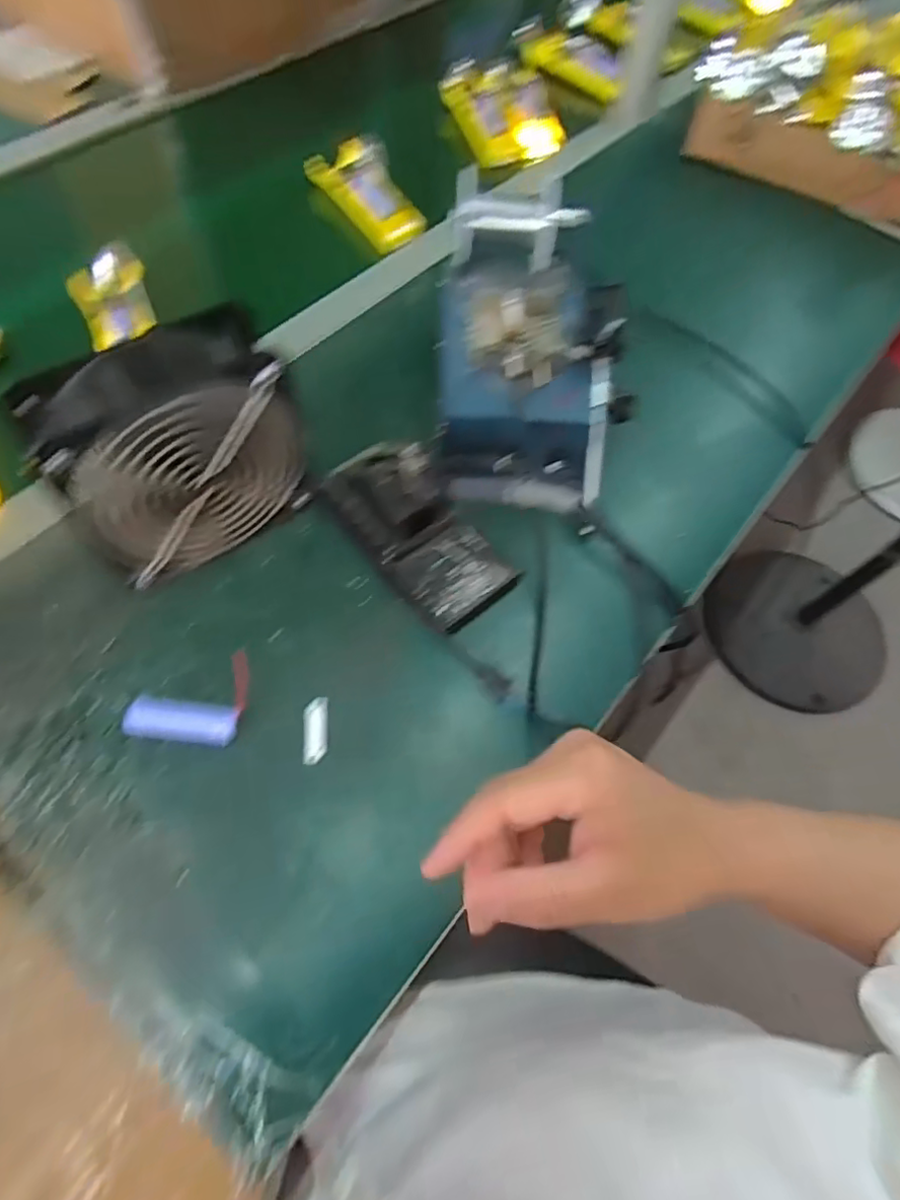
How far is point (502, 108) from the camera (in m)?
0.702
